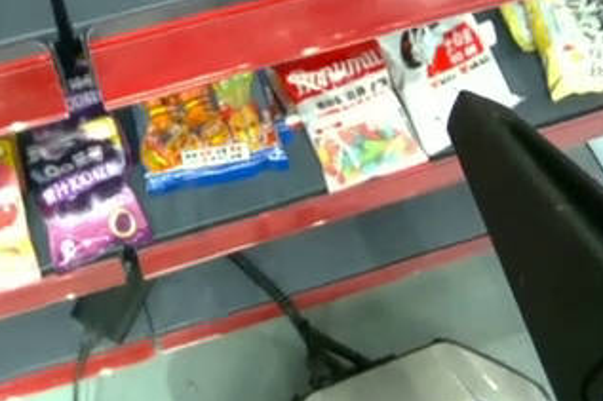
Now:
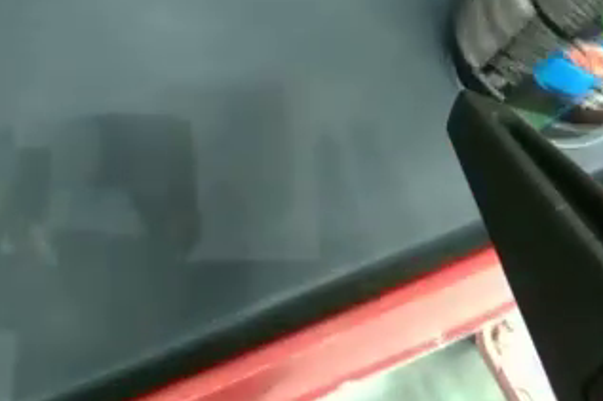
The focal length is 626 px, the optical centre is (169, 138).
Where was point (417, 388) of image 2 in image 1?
hidden
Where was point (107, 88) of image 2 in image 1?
out of view
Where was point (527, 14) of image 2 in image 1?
out of view
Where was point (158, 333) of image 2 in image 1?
out of view
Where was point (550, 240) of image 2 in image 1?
on the gripper
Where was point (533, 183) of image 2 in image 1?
on the gripper
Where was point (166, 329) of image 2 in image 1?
out of view
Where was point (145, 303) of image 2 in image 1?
out of view
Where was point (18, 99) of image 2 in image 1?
out of view
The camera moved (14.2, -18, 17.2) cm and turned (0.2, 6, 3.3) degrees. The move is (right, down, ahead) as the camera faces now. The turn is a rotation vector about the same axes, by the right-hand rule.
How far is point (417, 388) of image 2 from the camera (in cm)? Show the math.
Same point in image 1: hidden, so can't triangulate
Estimated depth ~ 105.2 cm
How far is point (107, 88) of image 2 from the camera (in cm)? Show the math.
Same point in image 1: out of view, so can't triangulate
Estimated depth ~ 21.6 cm
